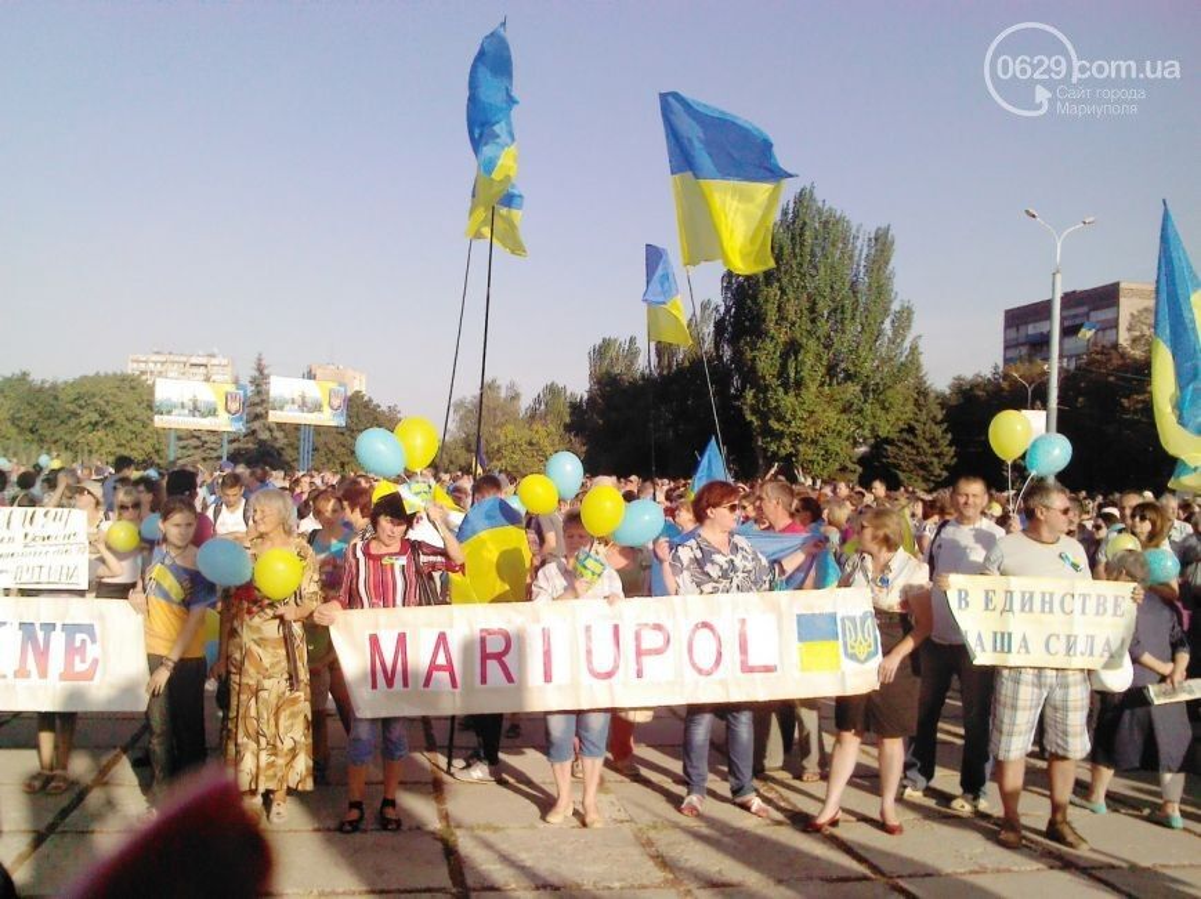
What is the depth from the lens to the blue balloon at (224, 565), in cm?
500.0
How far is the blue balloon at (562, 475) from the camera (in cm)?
743.0
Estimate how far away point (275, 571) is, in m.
4.938
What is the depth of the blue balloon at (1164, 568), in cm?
564.5
